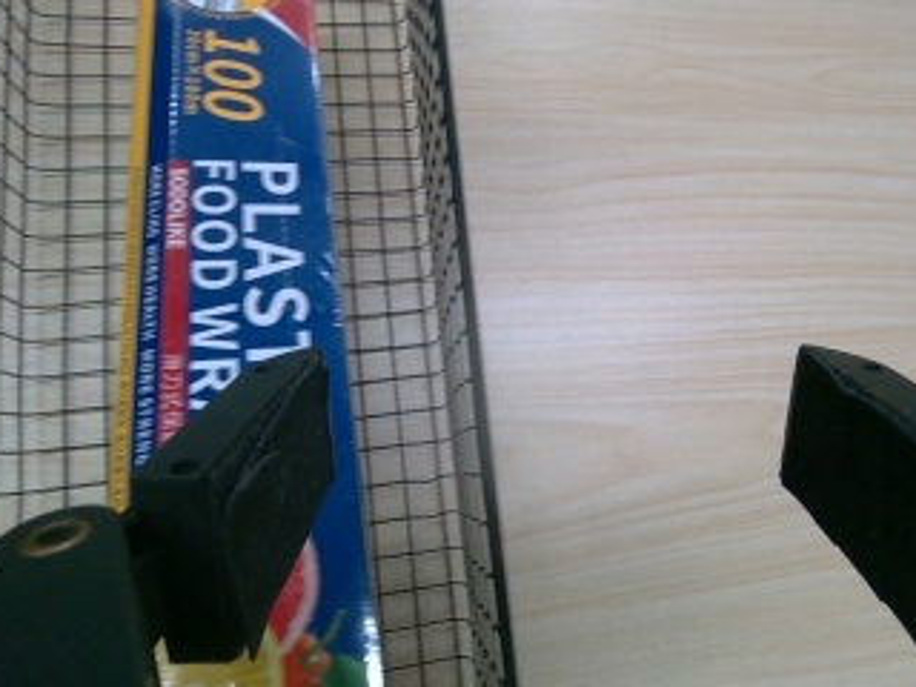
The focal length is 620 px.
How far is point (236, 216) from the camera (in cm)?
15.6
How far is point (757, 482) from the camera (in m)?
0.263
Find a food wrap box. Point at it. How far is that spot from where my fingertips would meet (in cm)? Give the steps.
Where the fingertips would meet: at (551, 385), depth ≈ 11.4 cm
Food wrap box: at (230, 296), depth ≈ 14.6 cm
Ahead = object depth - fingertip depth = 14.6 - 11.4 = 3.2 cm
Right of the fingertips ≈ -7.3 cm
Down from the fingertips ≈ -1.9 cm
Distance = sqrt(ahead^2 + right^2 + down^2) = sqrt(3.2^2 + (-7.3)^2 + (-1.9)^2) = 8.2 cm
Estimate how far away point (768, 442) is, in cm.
26.8
